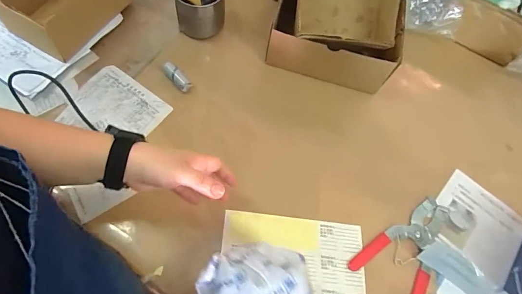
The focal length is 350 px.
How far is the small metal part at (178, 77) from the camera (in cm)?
59.0
